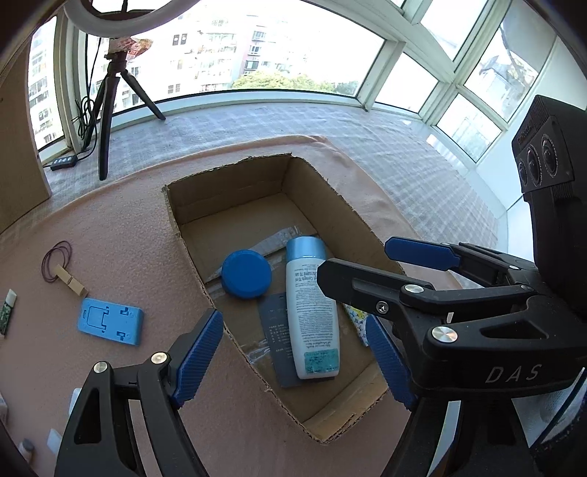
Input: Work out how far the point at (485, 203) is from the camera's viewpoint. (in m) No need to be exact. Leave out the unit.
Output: 0.70
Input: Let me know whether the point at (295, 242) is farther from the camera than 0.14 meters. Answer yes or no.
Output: yes
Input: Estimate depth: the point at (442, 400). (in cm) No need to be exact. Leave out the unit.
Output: 4
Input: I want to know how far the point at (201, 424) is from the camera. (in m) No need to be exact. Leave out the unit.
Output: 0.14
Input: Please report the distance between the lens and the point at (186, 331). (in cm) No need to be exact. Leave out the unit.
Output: 18
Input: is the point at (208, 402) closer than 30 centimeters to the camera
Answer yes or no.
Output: yes
